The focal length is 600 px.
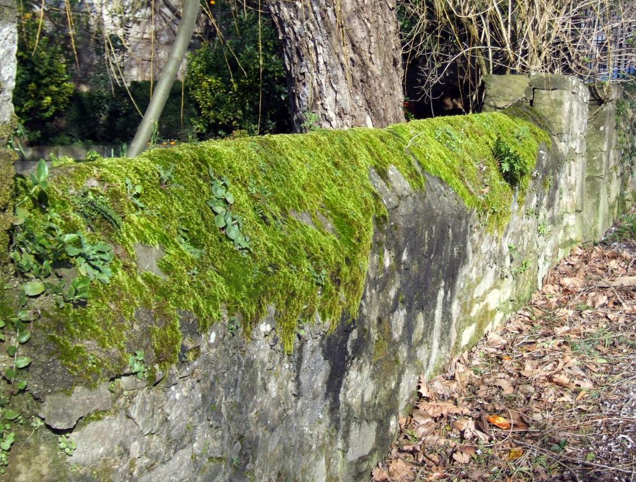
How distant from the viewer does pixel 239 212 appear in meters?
2.30

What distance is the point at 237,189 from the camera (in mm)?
2346

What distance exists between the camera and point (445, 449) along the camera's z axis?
3.34 m

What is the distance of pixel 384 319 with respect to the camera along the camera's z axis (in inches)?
121

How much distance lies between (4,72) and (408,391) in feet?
8.80

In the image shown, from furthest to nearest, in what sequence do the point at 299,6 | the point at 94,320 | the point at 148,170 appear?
the point at 299,6
the point at 148,170
the point at 94,320

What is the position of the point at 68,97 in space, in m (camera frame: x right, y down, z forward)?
(-4.25, -2.44, 10.21)

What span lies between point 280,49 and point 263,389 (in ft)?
13.0

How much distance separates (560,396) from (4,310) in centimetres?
331

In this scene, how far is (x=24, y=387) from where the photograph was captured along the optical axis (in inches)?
60.7

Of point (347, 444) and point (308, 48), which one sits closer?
point (347, 444)

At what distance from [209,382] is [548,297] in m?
4.23

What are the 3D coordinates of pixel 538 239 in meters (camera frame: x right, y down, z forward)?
(2.00, -0.01, 5.45)

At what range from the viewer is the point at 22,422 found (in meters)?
1.54

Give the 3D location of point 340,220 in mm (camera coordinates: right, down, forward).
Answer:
(101, -93, 2752)

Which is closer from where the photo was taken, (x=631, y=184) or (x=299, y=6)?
(x=299, y=6)

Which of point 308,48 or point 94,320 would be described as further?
point 308,48

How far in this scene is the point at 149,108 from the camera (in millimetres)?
3119

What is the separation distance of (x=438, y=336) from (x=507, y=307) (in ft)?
4.60

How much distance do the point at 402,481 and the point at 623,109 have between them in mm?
6685

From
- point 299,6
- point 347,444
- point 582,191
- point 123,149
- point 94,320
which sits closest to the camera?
point 94,320

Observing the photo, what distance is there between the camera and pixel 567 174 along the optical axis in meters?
6.16

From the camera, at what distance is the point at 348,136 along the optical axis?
3.19 m
